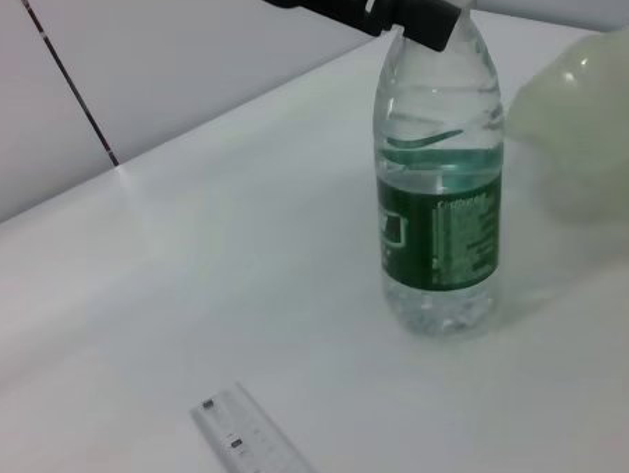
What is the depth value of the spot at column 321, row 225 in cm? Leave out the unit. 58.1
I'd like to know which is nearer the camera: the spot at column 123, row 228 or the ruler at column 278, row 469. ruler at column 278, row 469
Checking: how far is the spot at column 508, row 276 from my camera right now in cm? Leave out the unit. 45.1
So how far away from us is the spot at column 131, row 166 in this picture in cm? Leave out the unit. 82.6
Camera-to-spot at column 188, row 246 range in cm? Leave out the unit. 62.9
